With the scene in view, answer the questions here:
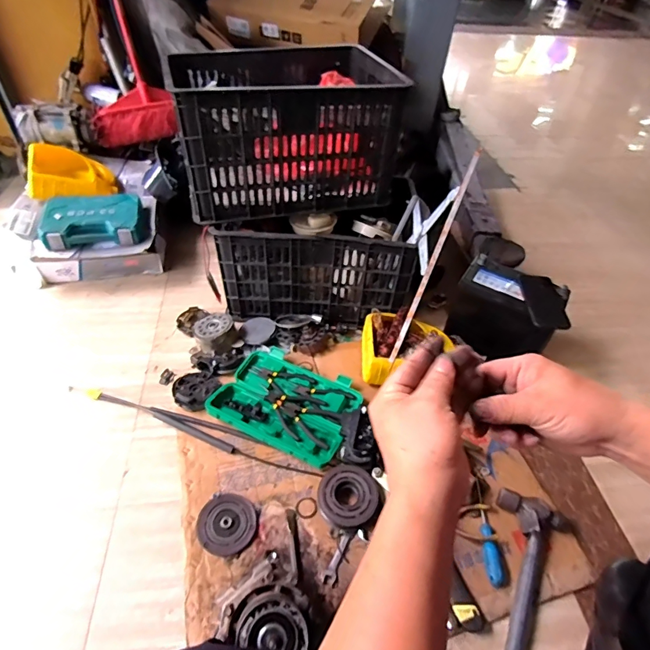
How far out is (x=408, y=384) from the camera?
342 millimetres

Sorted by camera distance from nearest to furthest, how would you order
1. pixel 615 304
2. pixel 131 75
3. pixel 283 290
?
pixel 283 290, pixel 615 304, pixel 131 75

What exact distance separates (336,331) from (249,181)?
432mm

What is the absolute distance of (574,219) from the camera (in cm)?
169.3

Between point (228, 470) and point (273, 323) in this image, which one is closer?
point (228, 470)

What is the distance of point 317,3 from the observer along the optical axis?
4.902 feet

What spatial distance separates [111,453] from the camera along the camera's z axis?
892 mm

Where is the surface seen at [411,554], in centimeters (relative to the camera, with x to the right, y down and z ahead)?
(5.4, 14.3, 26.2)

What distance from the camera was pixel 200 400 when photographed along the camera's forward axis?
0.94 metres

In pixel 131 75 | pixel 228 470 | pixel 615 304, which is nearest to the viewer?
pixel 228 470

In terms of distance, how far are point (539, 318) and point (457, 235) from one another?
0.69 m

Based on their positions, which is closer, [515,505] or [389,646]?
[389,646]

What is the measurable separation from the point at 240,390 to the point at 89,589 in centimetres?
43.9

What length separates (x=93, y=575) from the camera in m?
0.73

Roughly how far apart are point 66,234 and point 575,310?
57.46 inches

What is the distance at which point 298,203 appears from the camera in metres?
1.01

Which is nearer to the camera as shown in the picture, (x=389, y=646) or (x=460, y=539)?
(x=389, y=646)

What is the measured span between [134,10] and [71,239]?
918mm

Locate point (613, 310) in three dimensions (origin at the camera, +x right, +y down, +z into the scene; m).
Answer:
(0.847, -0.042, 1.238)

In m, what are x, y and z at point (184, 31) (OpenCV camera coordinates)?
(-0.500, -1.044, 1.499)

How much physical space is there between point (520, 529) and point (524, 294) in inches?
19.36

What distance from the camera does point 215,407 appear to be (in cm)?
89.7

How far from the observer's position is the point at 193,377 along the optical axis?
1001 mm
